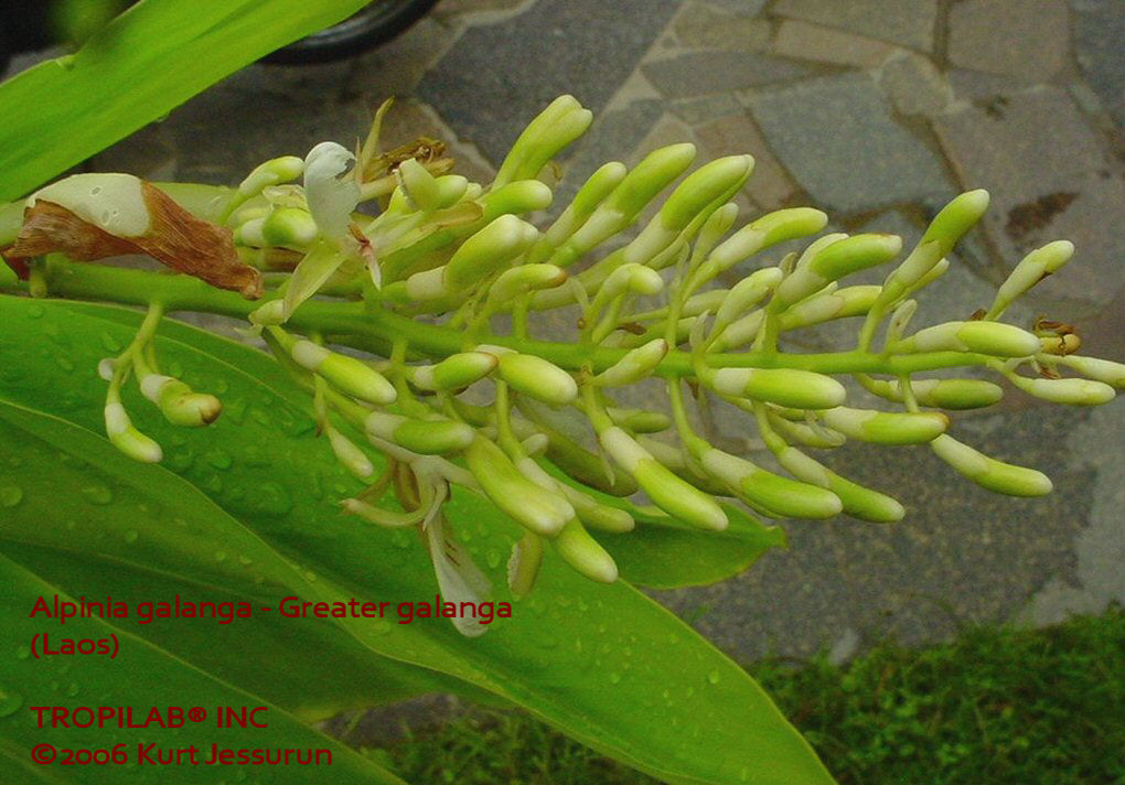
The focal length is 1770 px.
I'm curious how long the yellow-tipped bud at (662,482) is. Tell me briefly.

It comes to about 22 millimetres.

Along whichever side is longest, how long is the green flower bud at (771,487)? Tell me briefly.

I'd say 20 millimetres.

how long is the thing, the brown dried bract
Tell me briefly.

Roughly 32 millimetres.

